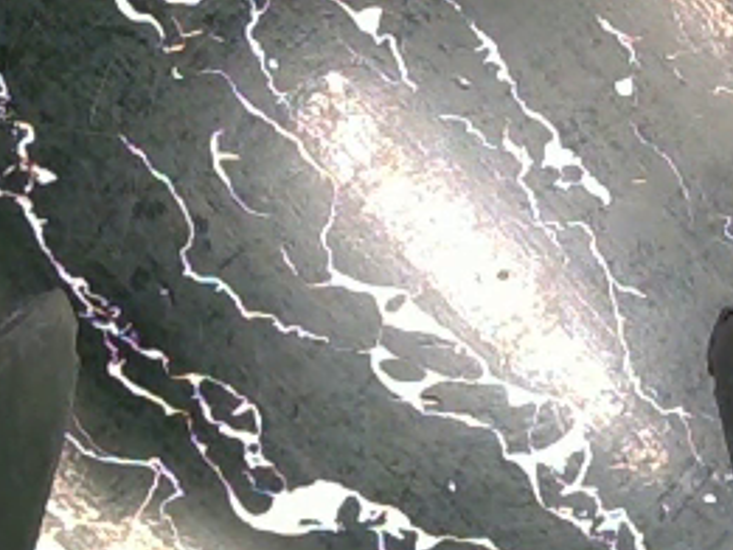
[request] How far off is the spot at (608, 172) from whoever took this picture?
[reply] Roughly 13.1in from the viewpoint.
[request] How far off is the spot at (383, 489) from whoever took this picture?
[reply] Roughly 12.8in from the viewpoint.
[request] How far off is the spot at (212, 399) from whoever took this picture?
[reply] Roughly 12.3in from the viewpoint.
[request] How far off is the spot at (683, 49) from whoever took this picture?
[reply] Roughly 13.2in from the viewpoint.
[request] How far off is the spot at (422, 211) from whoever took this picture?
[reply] Roughly 12.6in from the viewpoint.
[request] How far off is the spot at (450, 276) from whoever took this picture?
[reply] Roughly 12.8in from the viewpoint.
